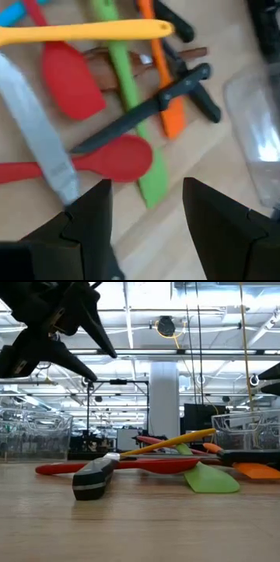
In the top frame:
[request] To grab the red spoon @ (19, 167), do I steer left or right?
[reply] left
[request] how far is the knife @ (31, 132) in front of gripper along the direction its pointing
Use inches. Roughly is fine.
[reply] about 3 in
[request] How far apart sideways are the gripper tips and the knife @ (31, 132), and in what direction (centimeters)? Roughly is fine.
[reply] left by 8 cm
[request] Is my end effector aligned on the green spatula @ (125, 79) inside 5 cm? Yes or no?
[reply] yes
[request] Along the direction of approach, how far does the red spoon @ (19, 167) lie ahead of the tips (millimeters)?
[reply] about 65 mm
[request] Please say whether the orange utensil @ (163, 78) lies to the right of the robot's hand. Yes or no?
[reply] yes
